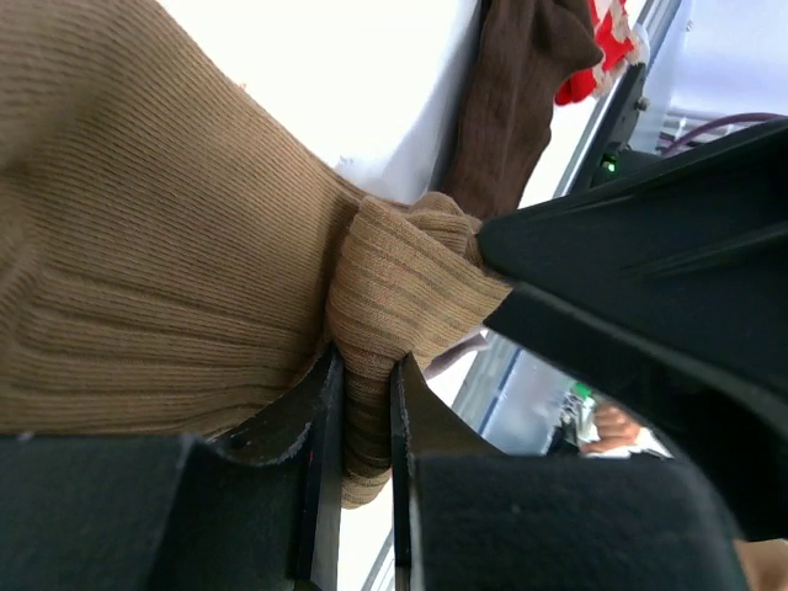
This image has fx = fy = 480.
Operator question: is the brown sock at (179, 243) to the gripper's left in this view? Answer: Yes.
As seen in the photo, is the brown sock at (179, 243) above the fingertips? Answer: Yes.
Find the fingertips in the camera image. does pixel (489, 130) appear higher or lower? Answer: Higher.
